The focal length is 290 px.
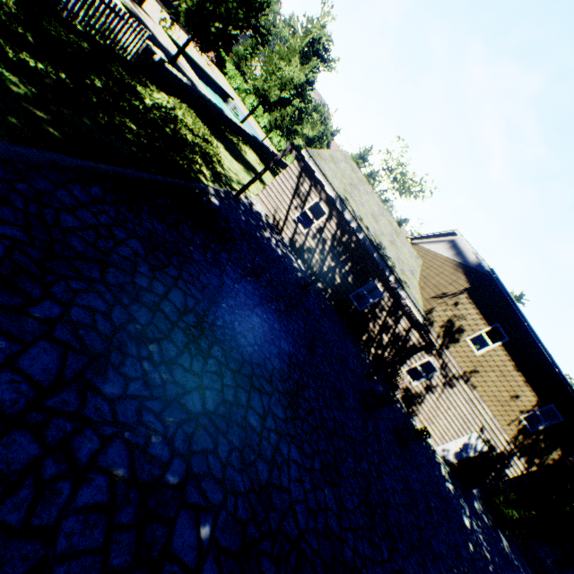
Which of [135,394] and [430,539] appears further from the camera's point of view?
[430,539]

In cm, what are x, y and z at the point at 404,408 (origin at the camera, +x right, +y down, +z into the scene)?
(631, 650, 1536)

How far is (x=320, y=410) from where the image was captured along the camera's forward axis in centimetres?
752

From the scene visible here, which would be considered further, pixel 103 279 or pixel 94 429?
pixel 103 279

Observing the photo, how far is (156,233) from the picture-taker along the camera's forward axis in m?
6.06

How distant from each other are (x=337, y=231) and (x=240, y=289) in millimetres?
8234

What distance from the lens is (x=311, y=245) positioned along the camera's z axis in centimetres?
1491

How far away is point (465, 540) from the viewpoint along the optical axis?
1103cm

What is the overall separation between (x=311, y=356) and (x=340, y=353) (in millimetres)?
2949

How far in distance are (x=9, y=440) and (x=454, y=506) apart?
1611 centimetres

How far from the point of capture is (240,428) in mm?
4852

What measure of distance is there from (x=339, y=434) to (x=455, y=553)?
21.8 feet

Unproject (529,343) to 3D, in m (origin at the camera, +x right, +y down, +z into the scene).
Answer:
(11.63, 2.73, 13.76)

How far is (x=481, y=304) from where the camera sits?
1382 centimetres

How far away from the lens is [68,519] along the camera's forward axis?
8.34ft

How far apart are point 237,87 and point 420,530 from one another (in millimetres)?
49866

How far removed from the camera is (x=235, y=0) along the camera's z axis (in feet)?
38.1

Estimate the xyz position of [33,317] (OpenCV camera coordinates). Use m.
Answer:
(-2.86, 0.34, 3.24)

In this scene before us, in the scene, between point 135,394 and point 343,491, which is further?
point 343,491

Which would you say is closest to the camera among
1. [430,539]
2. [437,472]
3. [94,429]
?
[94,429]

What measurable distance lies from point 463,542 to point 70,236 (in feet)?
51.3

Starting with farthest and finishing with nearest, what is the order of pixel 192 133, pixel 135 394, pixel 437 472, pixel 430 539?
pixel 437 472
pixel 192 133
pixel 430 539
pixel 135 394

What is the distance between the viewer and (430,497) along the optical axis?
34.7 ft
